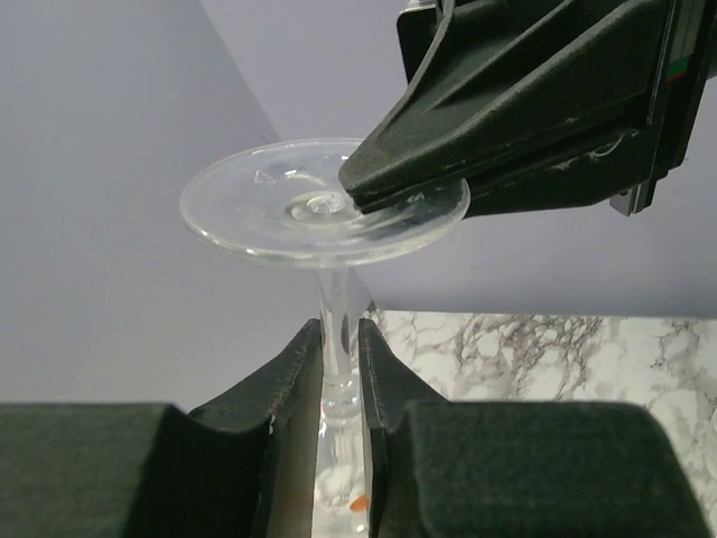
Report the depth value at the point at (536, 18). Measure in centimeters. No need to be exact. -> The depth is 13 cm.
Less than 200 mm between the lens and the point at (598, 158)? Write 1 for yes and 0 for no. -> 1
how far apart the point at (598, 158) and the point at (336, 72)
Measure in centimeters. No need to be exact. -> Roughly 59 cm in a straight line.
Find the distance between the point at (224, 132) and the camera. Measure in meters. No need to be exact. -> I'd estimate 0.68 m.
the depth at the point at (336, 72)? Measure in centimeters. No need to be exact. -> About 63 cm from the camera.
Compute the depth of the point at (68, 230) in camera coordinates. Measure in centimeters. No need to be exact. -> It's roughly 50 cm from the lens.
